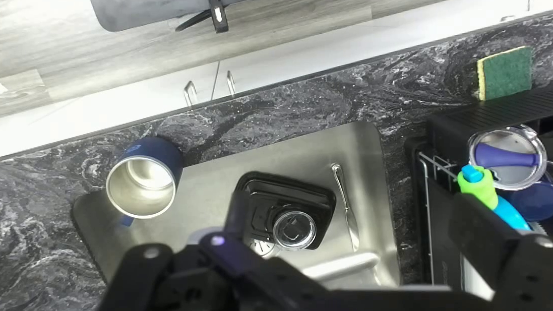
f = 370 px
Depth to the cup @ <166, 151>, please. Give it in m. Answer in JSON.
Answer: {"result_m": 0.518}
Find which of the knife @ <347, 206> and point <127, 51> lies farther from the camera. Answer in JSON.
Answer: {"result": "point <127, 51>"}
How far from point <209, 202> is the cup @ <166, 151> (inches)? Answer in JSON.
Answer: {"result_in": 10.8}
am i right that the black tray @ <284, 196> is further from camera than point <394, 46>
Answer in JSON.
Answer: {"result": true}
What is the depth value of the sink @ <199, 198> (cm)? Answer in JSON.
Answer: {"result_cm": 76.6}
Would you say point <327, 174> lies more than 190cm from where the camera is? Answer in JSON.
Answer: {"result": false}
